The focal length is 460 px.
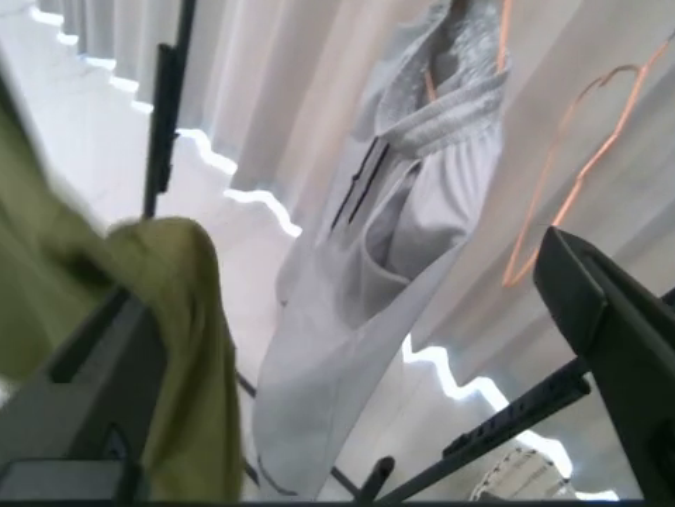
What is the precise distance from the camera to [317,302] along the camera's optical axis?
2.325 ft

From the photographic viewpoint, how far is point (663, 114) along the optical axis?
0.88 m

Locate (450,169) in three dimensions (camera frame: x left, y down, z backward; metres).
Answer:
(-0.093, -0.069, -0.375)

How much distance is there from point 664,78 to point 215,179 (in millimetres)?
1304

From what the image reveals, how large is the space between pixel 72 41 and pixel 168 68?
1.50 m

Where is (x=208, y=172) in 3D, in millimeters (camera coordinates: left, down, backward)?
(466, -293, -1636)

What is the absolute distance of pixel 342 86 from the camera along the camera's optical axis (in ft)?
4.21

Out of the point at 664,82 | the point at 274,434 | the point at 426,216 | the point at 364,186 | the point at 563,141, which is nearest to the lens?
the point at 426,216

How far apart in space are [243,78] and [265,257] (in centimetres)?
58.4

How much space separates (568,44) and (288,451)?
0.94 m

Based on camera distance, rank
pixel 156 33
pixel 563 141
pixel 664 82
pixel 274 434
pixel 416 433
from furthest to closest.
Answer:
pixel 156 33 > pixel 416 433 > pixel 563 141 > pixel 664 82 > pixel 274 434

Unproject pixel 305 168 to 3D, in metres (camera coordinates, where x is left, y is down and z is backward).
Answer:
(0.106, -0.280, -1.494)

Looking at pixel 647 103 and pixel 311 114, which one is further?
pixel 311 114

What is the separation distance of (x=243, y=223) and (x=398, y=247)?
116.8cm

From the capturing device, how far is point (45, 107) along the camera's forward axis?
154.8cm

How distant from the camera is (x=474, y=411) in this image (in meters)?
1.36

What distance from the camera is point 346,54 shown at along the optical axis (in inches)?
48.48

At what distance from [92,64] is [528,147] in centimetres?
168.8

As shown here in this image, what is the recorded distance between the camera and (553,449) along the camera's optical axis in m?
1.36

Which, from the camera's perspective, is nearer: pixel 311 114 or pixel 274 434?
pixel 274 434

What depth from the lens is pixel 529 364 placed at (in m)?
1.29

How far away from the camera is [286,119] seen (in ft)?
4.76

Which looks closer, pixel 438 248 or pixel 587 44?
pixel 438 248
